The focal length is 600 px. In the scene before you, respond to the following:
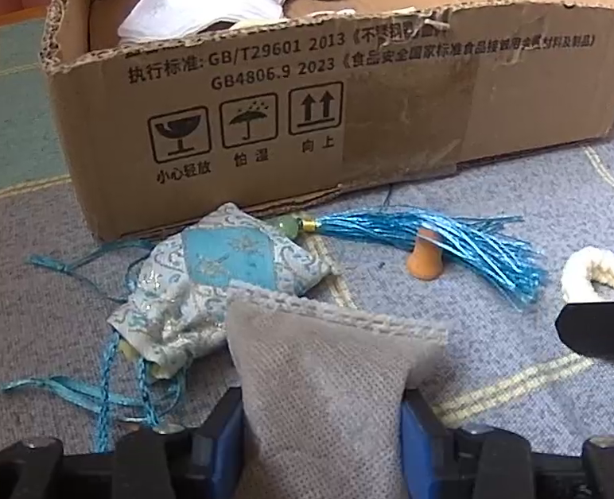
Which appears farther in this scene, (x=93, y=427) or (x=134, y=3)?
(x=134, y=3)

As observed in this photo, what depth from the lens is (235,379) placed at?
0.581 feet

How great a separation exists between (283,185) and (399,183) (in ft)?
0.174

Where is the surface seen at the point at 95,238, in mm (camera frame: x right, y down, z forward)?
(-79, -4, 212)

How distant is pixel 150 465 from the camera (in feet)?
0.282

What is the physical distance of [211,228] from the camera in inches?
7.83

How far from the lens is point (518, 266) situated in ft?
0.670

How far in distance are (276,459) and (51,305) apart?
109 millimetres

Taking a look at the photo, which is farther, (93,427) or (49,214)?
(49,214)

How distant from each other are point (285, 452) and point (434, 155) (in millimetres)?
149

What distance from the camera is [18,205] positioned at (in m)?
0.231

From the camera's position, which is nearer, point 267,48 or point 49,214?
point 267,48

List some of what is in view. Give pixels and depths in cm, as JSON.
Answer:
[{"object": "cardboard box", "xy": [332, 110], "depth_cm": 20.6}, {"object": "grey pouch", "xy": [324, 404], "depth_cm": 13.9}, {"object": "blue tasselled sachet", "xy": [213, 277], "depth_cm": 18.0}]

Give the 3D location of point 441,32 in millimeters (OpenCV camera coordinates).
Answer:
(47, -77, 197)

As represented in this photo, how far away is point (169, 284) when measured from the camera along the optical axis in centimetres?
17.5

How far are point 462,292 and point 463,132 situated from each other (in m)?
0.071

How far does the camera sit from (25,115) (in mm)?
280

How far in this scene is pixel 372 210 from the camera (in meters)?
0.234
